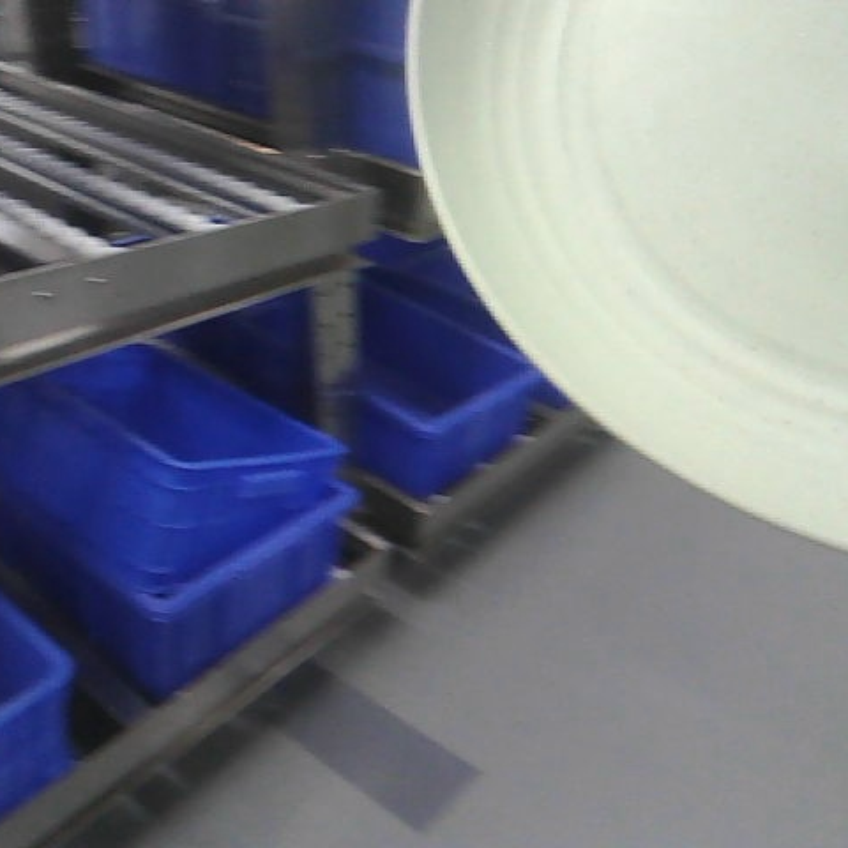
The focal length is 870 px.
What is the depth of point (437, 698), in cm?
134.6
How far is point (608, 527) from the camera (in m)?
1.78
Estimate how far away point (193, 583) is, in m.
1.03
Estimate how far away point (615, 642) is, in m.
1.45
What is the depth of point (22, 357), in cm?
84.6
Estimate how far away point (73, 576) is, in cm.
104.4
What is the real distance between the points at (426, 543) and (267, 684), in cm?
47.2
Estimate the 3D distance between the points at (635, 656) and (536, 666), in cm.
16.9
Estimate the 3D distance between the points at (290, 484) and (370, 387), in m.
0.67
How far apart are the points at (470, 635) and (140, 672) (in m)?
0.65
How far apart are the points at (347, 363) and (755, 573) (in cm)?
89.7
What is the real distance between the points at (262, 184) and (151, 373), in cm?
35.2
